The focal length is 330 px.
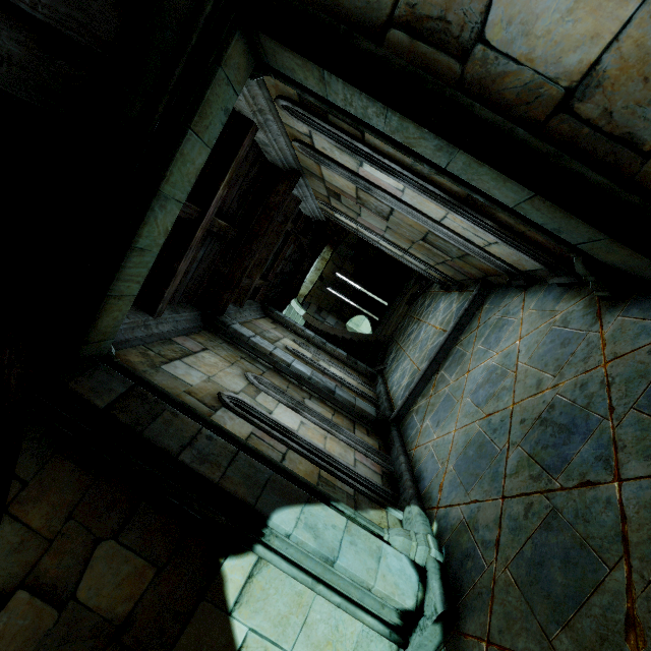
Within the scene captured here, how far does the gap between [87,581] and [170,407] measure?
1.30 meters

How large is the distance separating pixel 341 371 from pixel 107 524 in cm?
613

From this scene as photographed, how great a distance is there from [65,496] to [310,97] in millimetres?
3846

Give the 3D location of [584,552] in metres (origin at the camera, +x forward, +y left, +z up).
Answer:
(1.88, -1.49, -1.31)

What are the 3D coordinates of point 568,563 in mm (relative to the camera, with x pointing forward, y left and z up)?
(1925, -1435, -1405)

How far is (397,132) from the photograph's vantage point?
8.32 feet

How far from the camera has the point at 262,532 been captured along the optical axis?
8.55 feet

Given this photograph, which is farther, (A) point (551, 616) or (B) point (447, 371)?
(B) point (447, 371)

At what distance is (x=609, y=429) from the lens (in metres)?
2.16

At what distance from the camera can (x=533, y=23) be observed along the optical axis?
1.85 m

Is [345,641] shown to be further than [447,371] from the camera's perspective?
No

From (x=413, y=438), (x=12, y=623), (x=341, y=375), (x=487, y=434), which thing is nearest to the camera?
(x=12, y=623)

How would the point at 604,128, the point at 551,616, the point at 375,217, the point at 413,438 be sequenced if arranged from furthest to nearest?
the point at 375,217, the point at 413,438, the point at 604,128, the point at 551,616

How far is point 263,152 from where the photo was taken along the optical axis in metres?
5.25

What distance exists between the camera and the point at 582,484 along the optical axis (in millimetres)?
2115

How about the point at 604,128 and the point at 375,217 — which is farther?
the point at 375,217

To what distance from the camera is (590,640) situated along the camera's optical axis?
5.32 feet

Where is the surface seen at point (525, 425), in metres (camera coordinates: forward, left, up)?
(2.91, -1.79, -0.90)

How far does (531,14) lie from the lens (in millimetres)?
1836

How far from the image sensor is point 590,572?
1792 mm

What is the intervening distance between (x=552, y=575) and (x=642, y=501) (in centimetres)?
68

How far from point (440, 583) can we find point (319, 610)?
0.99m

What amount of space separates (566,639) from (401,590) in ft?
3.90
